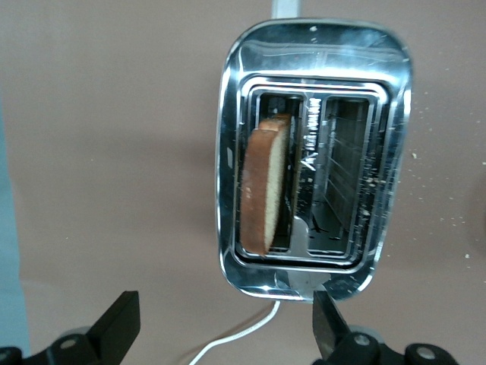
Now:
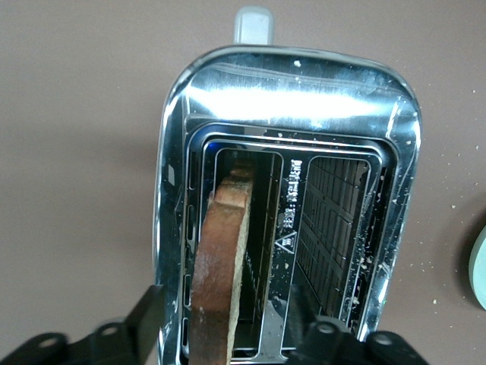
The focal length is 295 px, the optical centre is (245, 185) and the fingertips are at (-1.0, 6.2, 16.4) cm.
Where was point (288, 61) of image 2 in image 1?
[307, 28]
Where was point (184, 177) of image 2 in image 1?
[237, 115]
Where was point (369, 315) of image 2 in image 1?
[376, 222]
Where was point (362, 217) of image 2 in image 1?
[367, 142]
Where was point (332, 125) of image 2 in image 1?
[341, 71]
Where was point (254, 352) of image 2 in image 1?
[287, 250]
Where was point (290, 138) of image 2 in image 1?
[310, 84]
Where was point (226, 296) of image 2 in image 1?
[264, 180]
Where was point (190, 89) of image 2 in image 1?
[239, 53]
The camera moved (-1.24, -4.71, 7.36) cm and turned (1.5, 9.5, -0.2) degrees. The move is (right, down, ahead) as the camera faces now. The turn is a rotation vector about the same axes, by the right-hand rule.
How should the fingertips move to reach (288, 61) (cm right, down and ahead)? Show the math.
Same point in image 1: (307, 28)
Lens distortion: small
With the camera's turn undone = (307, 28) rotated by (-1.5, -9.5, 0.2) degrees = (257, 41)
Parallax in x = 257 − 288 = -31 px
Pixels from centre = 257 − 245 = 12 px
Depth = (focal length × move right − pixels from centre × move ahead) / parallax = (295 × (-1.24) − 12 × 7.36) / (-31) = (-365.8 − 88.32) / (-31) = -454.12 / (-31) = 14.6 cm
Right of the camera = (x − centre x) × depth / focal length = (288 − 245) × 14.6 / 295 = 2.1 cm
Down from the camera = (y − centre y) × depth / focal length = (61 − 185) × 14.6 / 295 = -6.1 cm
Offset = (right, down, depth) − fingertips = (2.1, -6.1, 14.6) − (-1.0, 6.2, 16.4) = (3.1, -12.3, -1.8) cm
Would closing now pinch that exact spot? no
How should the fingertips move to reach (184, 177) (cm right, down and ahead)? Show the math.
Same point in image 1: (237, 115)
Lens distortion: small
With the camera's turn undone = (237, 115) rotated by (-1.5, -9.5, 0.2) degrees = (188, 122)
Parallax in y = 122 − 177 = -55 px
Pixels from centre = 122 − 185 = -63 px
Depth = (focal length × move down − pixels from centre × move ahead) / parallax = (295 × (-4.71) − (-63) × 7.36) / (-55) = (-1389.45 − (-463.68)) / (-55) = -925.77 / (-55) = 16.8 cm
Right of the camera = (x − centre x) × depth / focal length = (184 − 245) × 16.8 / 295 = -3.5 cm
Down from the camera = (y − centre y) × depth / focal length = (177 − 185) × 16.8 / 295 = -0.5 cm
Offset = (right, down, depth) − fingertips = (-3.5, -0.5, 16.8) − (-1.0, 6.2, 16.4) = (-2.5, -6.7, 0.4) cm
Would closing now pinch that exact spot? no
